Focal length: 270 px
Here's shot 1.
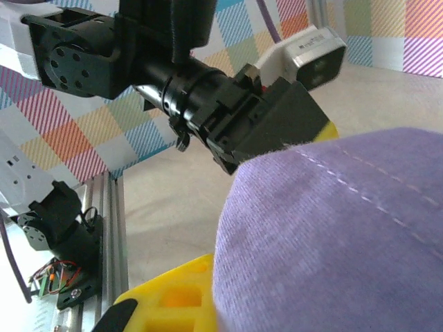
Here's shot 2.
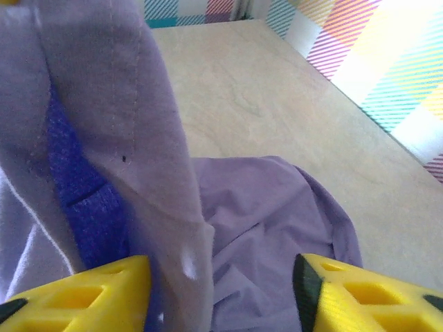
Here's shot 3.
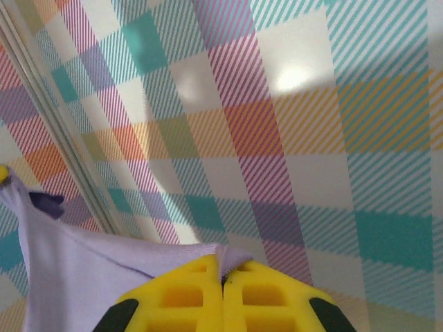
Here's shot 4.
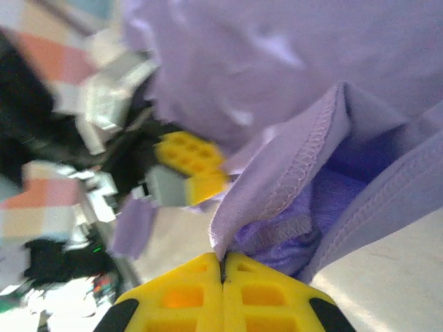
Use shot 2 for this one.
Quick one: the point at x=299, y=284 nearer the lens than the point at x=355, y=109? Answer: Yes.
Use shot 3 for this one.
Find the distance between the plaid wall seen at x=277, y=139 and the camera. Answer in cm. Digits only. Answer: 40.1
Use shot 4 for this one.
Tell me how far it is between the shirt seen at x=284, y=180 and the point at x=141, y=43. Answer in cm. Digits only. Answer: 46.1
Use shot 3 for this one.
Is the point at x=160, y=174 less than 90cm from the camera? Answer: Yes.
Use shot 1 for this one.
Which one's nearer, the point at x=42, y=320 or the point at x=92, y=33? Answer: point at x=92, y=33
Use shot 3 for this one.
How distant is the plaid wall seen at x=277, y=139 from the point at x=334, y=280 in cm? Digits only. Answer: 26.7
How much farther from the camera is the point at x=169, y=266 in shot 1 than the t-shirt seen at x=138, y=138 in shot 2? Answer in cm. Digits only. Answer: 33.0
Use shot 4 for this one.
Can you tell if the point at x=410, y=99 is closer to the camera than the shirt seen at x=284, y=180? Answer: No.
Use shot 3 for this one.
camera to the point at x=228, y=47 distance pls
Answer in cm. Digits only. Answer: 38.0
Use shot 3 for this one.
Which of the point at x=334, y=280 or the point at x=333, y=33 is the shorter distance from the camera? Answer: point at x=333, y=33
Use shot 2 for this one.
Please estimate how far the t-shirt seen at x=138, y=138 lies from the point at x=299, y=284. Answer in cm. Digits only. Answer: 6.6
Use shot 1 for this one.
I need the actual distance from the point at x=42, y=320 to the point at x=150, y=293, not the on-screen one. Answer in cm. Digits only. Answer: 46.5
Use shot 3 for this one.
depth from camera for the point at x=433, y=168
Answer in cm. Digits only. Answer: 30.0
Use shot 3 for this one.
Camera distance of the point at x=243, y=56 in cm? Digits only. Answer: 37.3
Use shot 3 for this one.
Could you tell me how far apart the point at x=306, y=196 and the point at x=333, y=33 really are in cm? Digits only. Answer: 22.7
